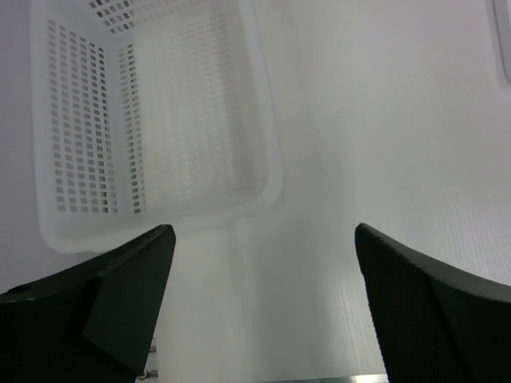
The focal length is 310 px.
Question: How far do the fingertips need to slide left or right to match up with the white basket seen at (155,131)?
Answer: Estimate: 148 millimetres to the left.

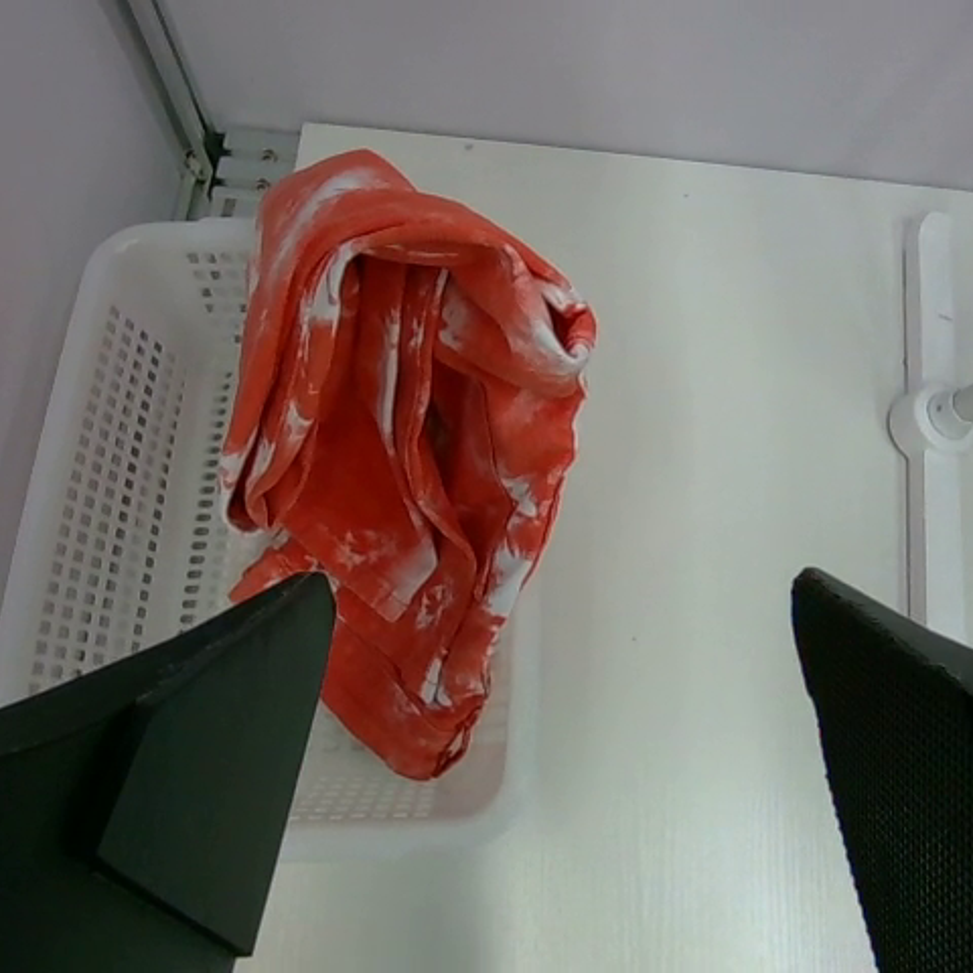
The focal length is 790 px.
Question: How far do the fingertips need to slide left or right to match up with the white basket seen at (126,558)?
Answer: Estimate: 256 millimetres to the left.

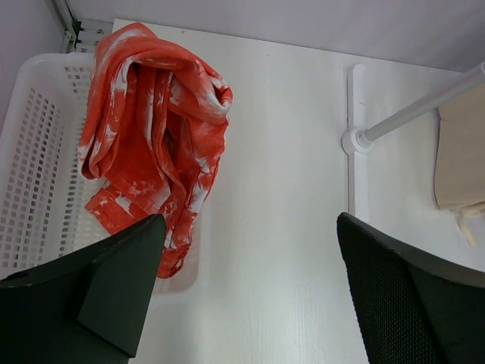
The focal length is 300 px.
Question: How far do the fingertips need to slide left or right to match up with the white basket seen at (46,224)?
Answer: Estimate: 296 millimetres to the left.

